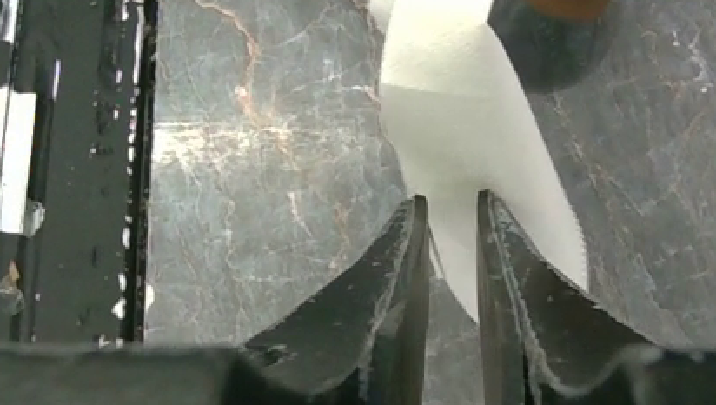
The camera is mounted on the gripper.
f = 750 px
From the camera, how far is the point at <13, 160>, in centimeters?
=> The point at <13, 160> sits about 38 centimeters away.
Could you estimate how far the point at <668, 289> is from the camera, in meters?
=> 0.38 meters or so.
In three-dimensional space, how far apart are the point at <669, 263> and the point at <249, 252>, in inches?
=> They're about 8 inches apart.
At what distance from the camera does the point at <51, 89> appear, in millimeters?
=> About 391 millimeters.
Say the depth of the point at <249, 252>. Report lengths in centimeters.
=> Close to 38 centimeters.
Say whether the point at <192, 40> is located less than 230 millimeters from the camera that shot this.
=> No.
